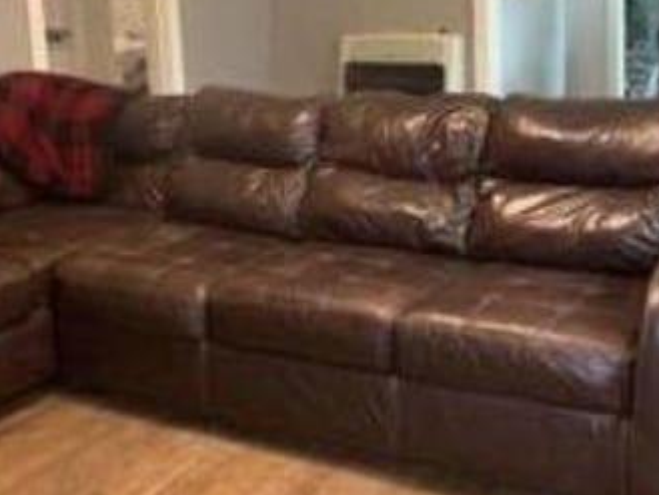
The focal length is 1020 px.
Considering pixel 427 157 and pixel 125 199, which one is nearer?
pixel 427 157

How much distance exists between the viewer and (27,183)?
3900 millimetres

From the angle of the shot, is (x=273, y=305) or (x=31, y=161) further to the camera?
(x=31, y=161)

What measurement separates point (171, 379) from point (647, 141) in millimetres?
1535

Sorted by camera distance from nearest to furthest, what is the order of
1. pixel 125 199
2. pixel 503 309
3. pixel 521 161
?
pixel 503 309
pixel 521 161
pixel 125 199

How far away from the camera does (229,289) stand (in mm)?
2873

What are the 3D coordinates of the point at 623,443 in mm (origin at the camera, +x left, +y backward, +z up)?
(-664, -2343, -441)

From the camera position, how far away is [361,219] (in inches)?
126

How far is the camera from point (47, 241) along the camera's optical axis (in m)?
3.34

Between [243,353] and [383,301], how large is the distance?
0.47m

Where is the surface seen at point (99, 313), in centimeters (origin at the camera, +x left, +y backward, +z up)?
(70, -313, -20)

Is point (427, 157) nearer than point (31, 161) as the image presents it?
Yes

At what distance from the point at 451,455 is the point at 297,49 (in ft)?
12.6

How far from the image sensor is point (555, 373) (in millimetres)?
2378

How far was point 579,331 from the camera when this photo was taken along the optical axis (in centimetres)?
239

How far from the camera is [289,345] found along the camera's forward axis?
277 cm

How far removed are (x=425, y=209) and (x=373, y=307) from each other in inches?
22.9

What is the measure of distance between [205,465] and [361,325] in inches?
24.2

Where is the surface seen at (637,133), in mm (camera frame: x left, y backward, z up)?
(-874, -2883, 324)

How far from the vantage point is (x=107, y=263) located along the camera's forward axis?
3.13m

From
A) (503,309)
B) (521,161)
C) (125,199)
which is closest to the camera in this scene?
(503,309)

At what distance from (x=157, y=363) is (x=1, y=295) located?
0.50m

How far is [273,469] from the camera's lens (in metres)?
2.80
